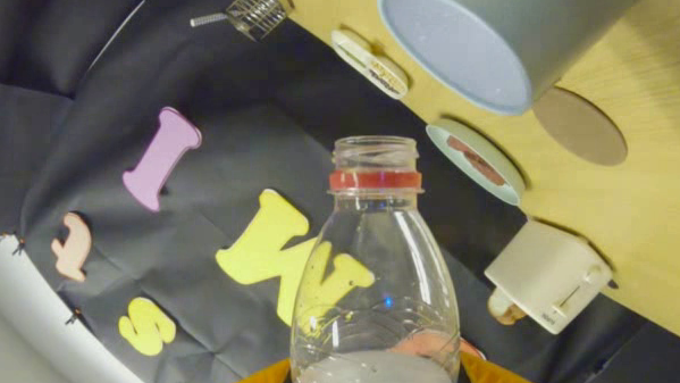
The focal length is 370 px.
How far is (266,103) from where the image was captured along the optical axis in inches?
32.67

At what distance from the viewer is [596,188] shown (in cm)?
33.7

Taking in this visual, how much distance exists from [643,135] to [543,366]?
2.973 feet

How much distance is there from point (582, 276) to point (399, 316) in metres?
0.523

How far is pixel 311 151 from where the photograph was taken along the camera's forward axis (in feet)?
2.699

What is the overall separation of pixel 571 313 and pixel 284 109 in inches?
29.06

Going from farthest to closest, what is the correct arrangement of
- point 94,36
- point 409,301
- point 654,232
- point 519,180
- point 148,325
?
point 148,325, point 94,36, point 519,180, point 654,232, point 409,301

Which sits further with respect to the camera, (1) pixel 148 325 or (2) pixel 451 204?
(1) pixel 148 325

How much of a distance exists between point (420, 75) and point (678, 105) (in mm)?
371

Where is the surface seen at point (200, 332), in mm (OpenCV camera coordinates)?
(-435, 482, 1004)

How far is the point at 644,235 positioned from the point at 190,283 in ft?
3.435

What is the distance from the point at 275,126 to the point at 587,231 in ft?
2.230

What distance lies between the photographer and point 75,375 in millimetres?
1357

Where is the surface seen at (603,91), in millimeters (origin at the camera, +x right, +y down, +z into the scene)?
(172, -80, 194)

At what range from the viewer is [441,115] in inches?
23.12

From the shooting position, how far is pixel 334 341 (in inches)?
3.98

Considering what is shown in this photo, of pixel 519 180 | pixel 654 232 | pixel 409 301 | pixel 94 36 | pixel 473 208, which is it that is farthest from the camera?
pixel 94 36

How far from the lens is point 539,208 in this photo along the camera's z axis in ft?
2.019

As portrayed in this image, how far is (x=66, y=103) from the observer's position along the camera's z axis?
943 millimetres

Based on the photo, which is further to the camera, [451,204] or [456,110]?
[451,204]

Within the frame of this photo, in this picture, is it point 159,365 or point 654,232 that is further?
point 159,365

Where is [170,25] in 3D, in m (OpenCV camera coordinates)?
(-0.472, -0.526, 0.855)

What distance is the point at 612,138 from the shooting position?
0.229 m
